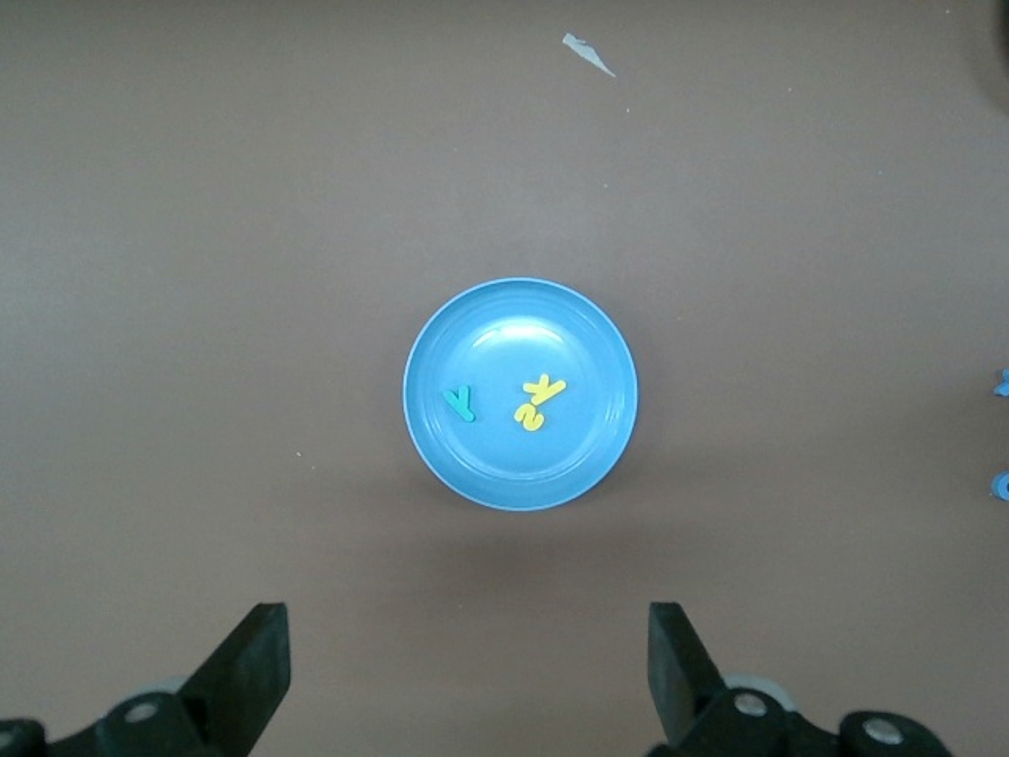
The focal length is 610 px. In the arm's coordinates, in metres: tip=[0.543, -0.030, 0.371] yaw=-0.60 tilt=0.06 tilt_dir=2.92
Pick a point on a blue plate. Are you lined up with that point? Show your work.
Blue plate: at (521, 379)
Where the gripper would land: (522, 409)
Offset right in the picture: about -0.001 m
Offset up in the picture: about 0.026 m
Picture right, in the arm's axes = (cos(yaw), sin(yaw)) = (cos(-0.60), sin(-0.60)) = (0.825, -0.565)
Picture up, in the arm's axes = (-sin(yaw), cos(yaw)) = (0.565, 0.825)
Move = offset right * picture right + offset up * picture up = -0.001 * (0.825, -0.565) + 0.026 * (0.565, 0.825) = (0.014, 0.022) m
Goal = tip + move = (0.543, -0.030) + (0.014, 0.022) = (0.557, -0.008) m
Length of the move = sqrt(0.014^2 + 0.022^2) = 0.026 m
Lined up (within 0.02 m)? 0.026 >= 0.02, so no
